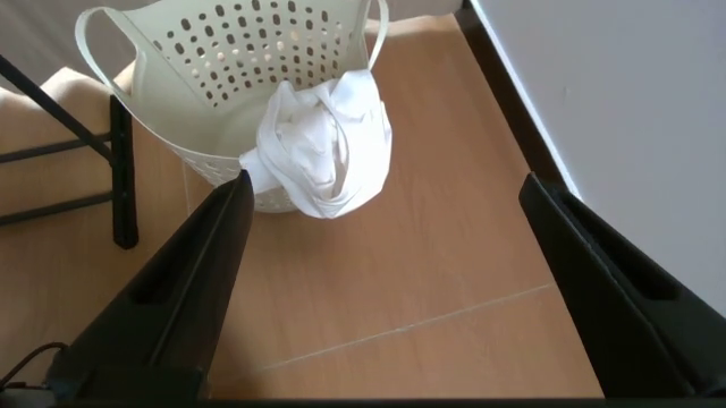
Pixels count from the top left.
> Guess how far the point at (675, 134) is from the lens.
about 0.572 m
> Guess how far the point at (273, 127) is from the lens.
about 0.527 m
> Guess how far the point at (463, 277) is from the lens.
about 0.834 m
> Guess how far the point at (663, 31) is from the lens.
about 0.556 m
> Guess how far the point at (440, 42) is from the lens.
about 1.116 m
